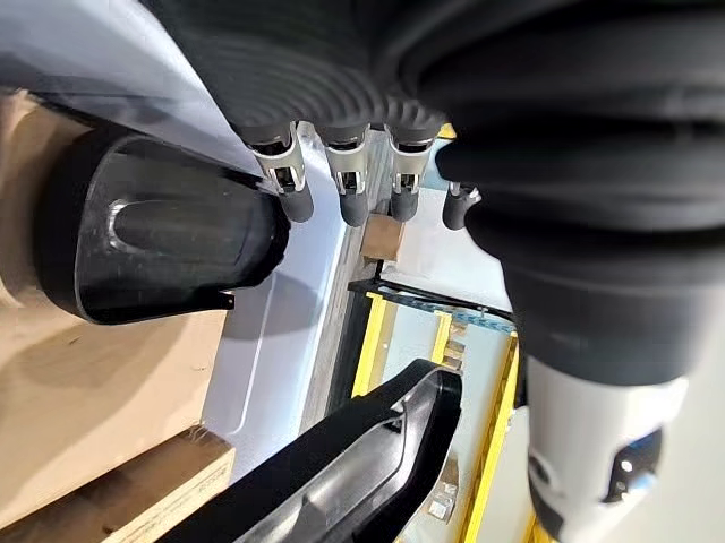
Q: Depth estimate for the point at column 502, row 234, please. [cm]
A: Roughly 6.1 cm.
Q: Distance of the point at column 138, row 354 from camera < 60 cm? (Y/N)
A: Y.
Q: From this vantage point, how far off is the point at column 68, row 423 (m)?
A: Roughly 0.281 m.
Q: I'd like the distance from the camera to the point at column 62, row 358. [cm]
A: Roughly 26.4 cm.
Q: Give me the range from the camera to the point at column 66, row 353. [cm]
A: Roughly 26.5 cm.
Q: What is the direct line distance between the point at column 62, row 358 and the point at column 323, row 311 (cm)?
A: Roughly 28.0 cm.
